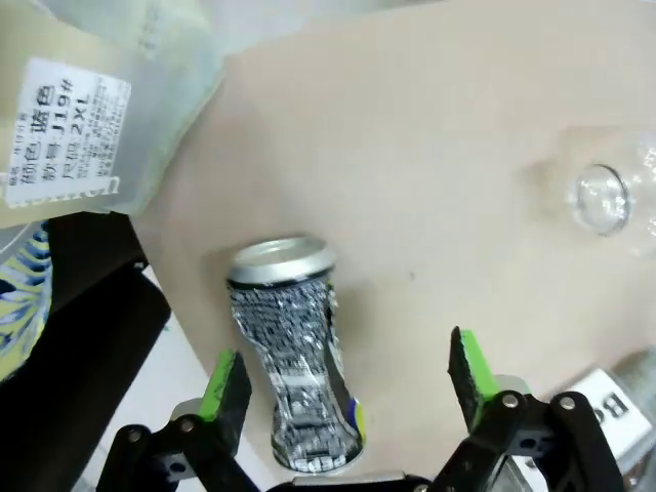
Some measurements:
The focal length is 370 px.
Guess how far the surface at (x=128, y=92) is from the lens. About 4.4in
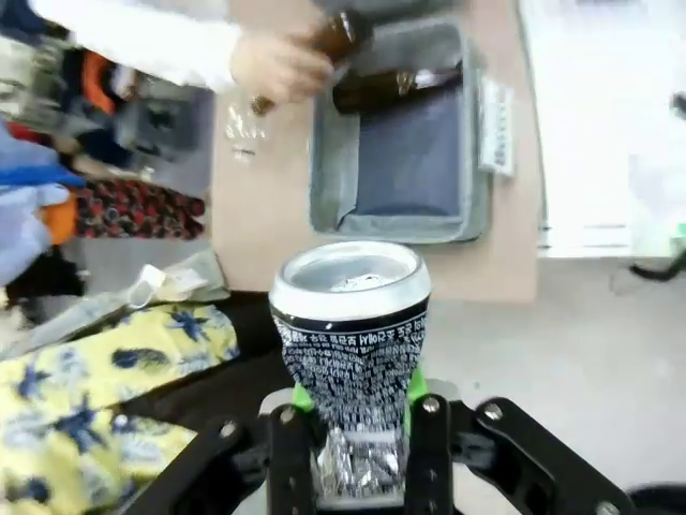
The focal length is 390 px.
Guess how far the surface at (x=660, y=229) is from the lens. About 17.3in
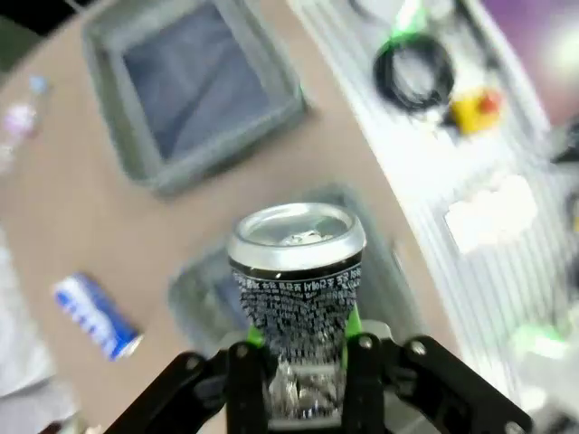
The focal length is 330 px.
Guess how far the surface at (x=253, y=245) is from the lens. About 4.1in
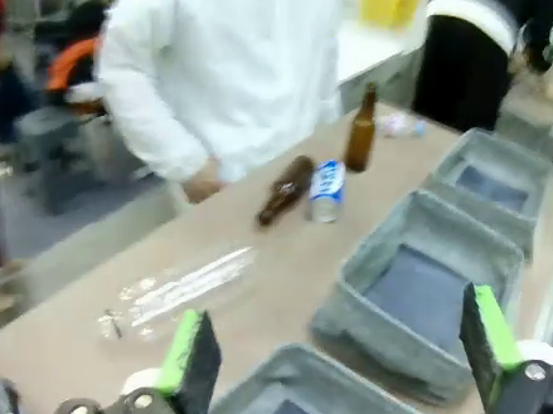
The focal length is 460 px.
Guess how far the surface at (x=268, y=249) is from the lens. About 29.0in
